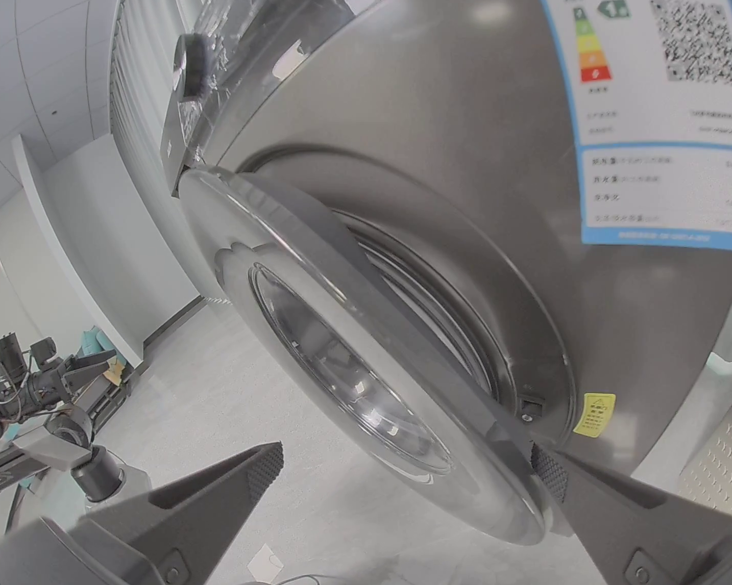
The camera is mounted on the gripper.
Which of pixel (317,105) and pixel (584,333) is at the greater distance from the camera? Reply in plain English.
That's pixel (317,105).

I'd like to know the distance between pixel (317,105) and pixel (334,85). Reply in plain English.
I get 1.7 cm.

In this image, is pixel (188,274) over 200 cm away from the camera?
yes

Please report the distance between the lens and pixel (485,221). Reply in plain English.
Depth: 10.7 cm.

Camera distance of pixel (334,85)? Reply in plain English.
Close to 11.1 cm.

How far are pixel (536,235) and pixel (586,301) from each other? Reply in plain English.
Looks like 3.9 cm.

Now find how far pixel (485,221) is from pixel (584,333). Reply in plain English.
About 7.4 cm.

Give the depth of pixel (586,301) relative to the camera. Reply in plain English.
Roughly 9.3 cm.

